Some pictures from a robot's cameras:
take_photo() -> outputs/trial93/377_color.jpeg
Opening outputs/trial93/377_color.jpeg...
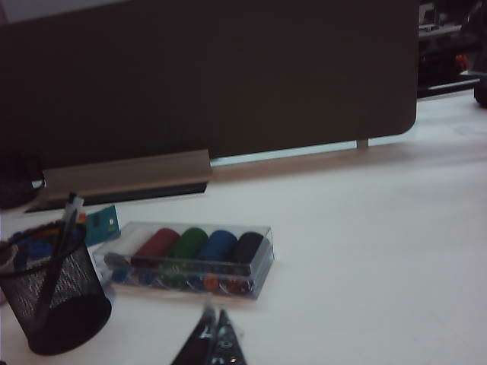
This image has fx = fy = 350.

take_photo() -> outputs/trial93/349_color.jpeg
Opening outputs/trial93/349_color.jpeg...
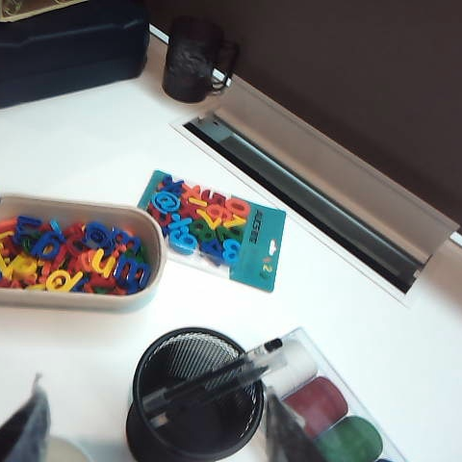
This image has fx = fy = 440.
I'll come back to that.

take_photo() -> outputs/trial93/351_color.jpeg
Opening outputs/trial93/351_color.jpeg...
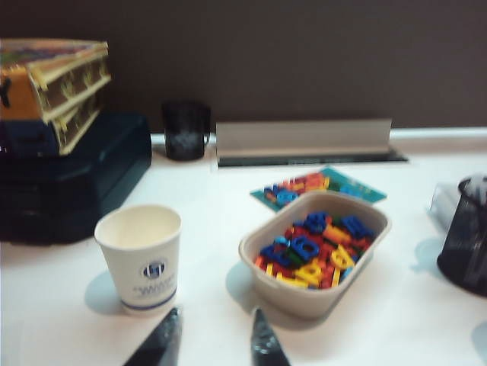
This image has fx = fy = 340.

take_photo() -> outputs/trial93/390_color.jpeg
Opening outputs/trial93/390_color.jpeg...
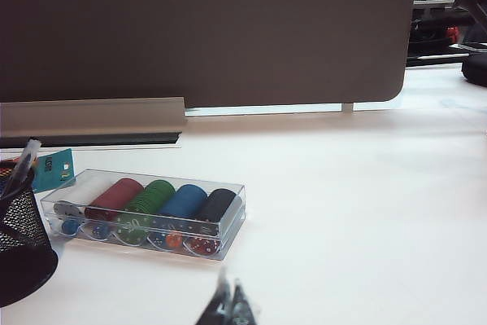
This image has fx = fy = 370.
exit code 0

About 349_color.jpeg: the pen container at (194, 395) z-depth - 32.8 cm
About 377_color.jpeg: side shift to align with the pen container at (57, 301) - 17.1 cm to the left
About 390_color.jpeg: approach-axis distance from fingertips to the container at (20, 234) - 16.7 cm
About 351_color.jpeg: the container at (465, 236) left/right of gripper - Right
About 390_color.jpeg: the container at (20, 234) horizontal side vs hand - Left
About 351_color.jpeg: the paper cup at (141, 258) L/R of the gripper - Left
